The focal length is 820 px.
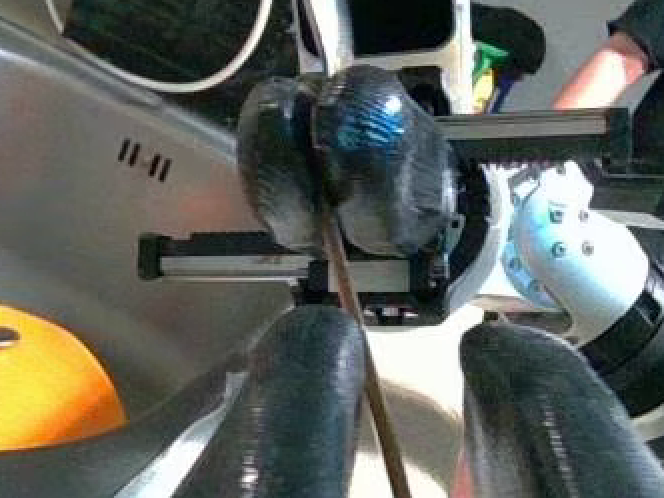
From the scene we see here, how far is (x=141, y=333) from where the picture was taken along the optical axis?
2.087 ft

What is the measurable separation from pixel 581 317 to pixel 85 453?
181 mm

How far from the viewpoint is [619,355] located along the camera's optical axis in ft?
1.003

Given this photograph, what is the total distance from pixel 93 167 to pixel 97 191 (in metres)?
0.019

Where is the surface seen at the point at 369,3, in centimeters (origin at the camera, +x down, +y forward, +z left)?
(-6.3, 20.9, -0.9)

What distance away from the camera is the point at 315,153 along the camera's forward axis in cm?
13.2

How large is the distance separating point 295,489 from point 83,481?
0.591ft

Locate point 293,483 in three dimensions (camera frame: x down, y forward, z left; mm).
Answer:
(19, 64, 3)

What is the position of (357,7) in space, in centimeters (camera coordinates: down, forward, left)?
(-6.2, 21.0, -0.6)

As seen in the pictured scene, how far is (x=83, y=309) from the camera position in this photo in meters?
0.637

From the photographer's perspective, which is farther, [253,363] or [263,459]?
[253,363]

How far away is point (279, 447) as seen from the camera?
6.8 centimetres

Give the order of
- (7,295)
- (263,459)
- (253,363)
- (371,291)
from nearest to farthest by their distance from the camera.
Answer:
1. (263,459)
2. (253,363)
3. (371,291)
4. (7,295)

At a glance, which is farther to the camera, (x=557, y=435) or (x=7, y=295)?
(x=7, y=295)

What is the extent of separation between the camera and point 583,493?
0.212ft

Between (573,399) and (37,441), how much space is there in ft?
1.312

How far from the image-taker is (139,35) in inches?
26.63

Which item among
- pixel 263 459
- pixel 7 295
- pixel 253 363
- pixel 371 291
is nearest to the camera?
pixel 263 459

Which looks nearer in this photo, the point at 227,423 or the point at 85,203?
the point at 227,423

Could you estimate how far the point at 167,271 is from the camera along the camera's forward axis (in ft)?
0.725

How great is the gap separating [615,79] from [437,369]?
2.919 ft

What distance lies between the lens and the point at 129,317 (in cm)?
64.2
